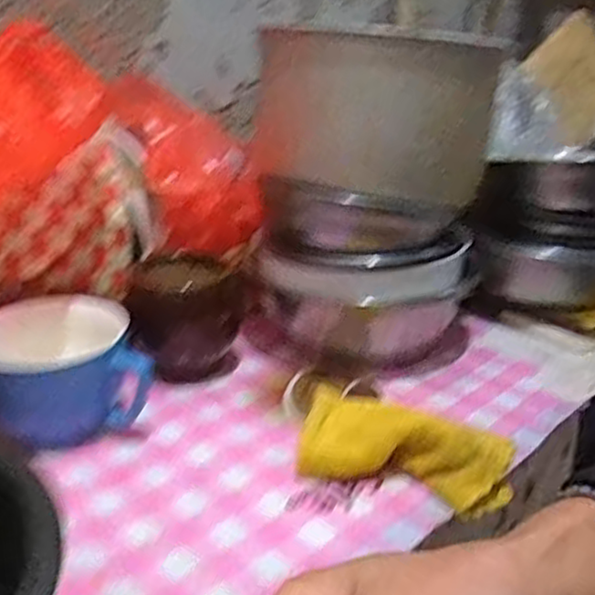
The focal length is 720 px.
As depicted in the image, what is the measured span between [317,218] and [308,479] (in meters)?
0.213

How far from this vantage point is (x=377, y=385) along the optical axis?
638mm

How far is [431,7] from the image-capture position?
55.43 inches

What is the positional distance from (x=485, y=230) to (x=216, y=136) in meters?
0.294

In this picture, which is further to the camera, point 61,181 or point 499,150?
point 499,150

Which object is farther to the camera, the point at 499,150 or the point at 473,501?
the point at 499,150

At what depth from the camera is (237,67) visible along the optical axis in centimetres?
106.6

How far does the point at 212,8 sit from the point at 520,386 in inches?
27.46

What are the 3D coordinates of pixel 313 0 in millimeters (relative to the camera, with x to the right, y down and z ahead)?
(26, -481, 1144)

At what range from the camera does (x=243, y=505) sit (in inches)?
19.33

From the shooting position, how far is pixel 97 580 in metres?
0.417

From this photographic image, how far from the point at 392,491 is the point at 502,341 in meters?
0.275

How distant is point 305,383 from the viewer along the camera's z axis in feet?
2.103

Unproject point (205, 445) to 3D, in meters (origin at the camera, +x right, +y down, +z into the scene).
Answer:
(-0.070, 0.113, 0.552)

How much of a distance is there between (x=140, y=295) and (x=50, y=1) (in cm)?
44.7

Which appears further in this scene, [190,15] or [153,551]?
[190,15]

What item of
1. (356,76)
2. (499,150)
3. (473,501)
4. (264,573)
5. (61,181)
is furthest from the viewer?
(499,150)

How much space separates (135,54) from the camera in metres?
0.920

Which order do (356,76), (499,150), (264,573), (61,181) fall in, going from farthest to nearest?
1. (499,150)
2. (61,181)
3. (356,76)
4. (264,573)

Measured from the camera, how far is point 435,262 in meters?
0.622

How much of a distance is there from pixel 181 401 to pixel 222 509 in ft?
0.464

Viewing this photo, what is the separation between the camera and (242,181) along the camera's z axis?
0.759 metres

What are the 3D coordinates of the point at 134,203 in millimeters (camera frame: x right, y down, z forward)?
(-159, -91, 695)
